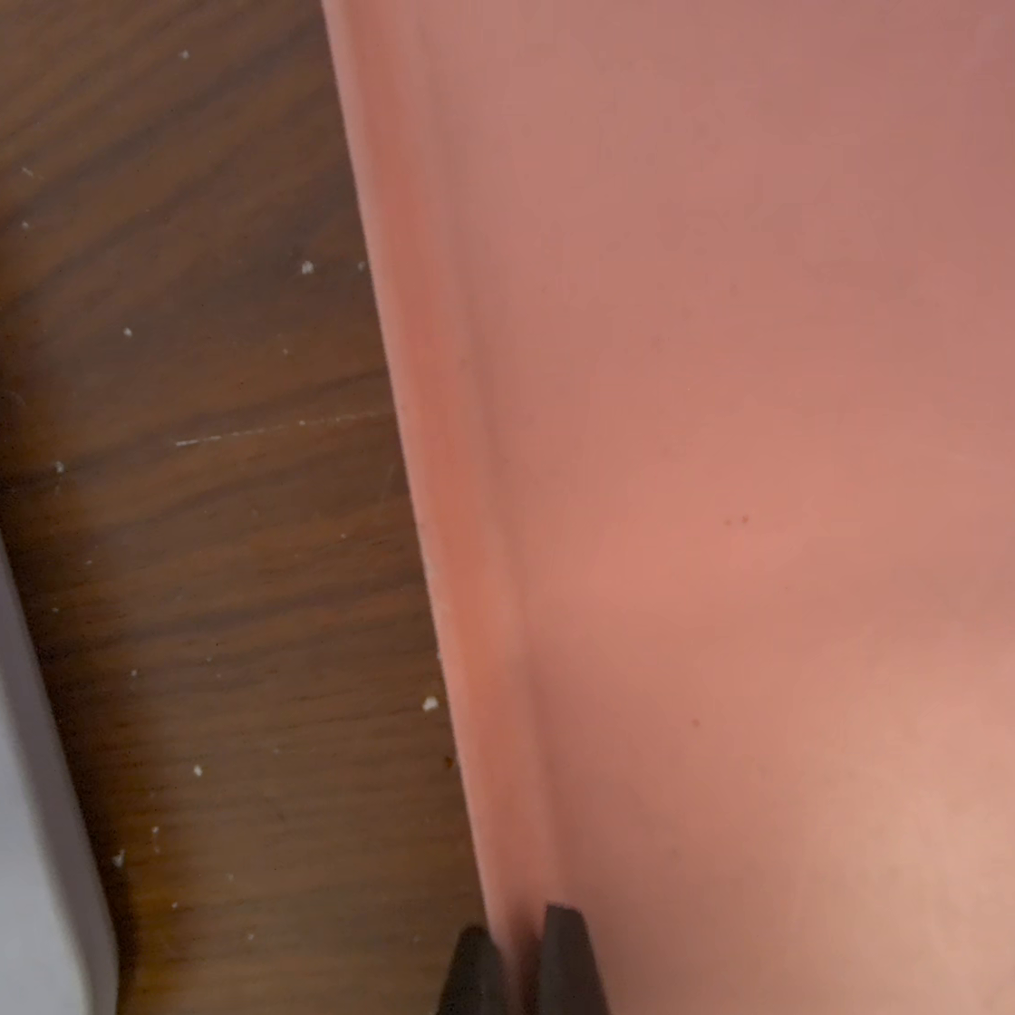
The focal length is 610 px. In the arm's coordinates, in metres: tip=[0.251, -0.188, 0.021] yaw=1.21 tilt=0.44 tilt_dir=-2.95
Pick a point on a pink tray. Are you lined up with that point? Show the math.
Pink tray: at (866, 311)
Going straight down, the gripper lands at: (494, 875)
Gap right in the image ≈ 0.052 m
Gap up in the image ≈ 0.081 m
Image right, in the arm's axes = (cos(yaw), sin(yaw)) = (cos(1.21), sin(1.21)) = (0.353, 0.936)
Image up, in the arm's axes = (-sin(yaw), cos(yaw)) = (-0.936, 0.353)
Move = gap right * image right + gap up * image up = 0.052 * (0.353, 0.936) + 0.081 * (-0.936, 0.353) = (-0.057, 0.077) m
Goal = tip + move = (0.251, -0.188) + (-0.057, 0.077) = (0.194, -0.111) m
Length of the move = sqrt((-0.057)^2 + 0.077^2) = 0.096 m
Lined up (within 0.02 m)? 0.096 >= 0.02, so no
